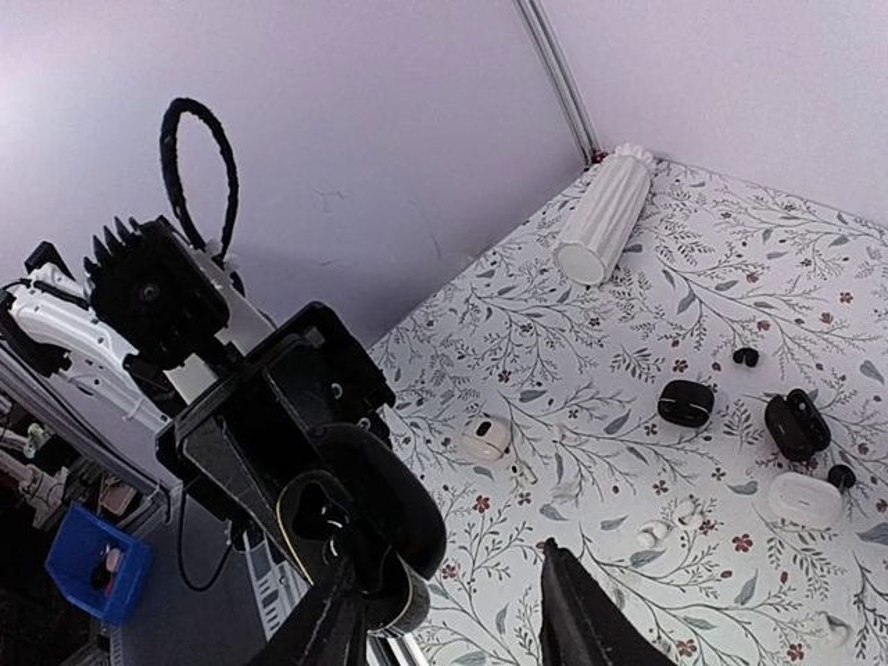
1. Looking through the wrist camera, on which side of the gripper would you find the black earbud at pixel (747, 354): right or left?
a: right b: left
a
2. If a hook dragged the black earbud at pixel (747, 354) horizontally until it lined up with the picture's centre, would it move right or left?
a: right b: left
b
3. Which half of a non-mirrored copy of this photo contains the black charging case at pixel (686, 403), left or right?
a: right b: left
a
